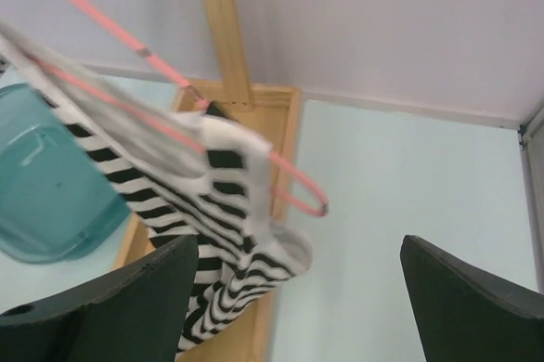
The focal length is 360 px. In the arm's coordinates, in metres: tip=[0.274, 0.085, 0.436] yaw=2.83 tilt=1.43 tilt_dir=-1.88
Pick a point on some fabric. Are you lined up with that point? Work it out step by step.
Fabric: at (211, 197)
Going straight down, the gripper lands at: (307, 359)
Gap right in the picture ≈ -0.067 m
Gap up in the picture ≈ 0.074 m
Picture right, in the arm's axes = (cos(yaw), sin(yaw)) = (cos(2.83), sin(2.83)) = (-0.952, 0.307)
Picture up, in the arm's axes = (-sin(yaw), cos(yaw)) = (-0.307, -0.952)
Move = gap right × picture right + gap up × picture up = -0.067 × (-0.952, 0.307) + 0.074 × (-0.307, -0.952) = (0.041, -0.091) m
Goal = tip + move = (0.274, 0.085) + (0.041, -0.091) = (0.315, -0.006) m
Length of the move = √(0.041² + (-0.091)²) = 0.100 m
Lined up (within 0.02 m)? 0.100 ≥ 0.02, so no
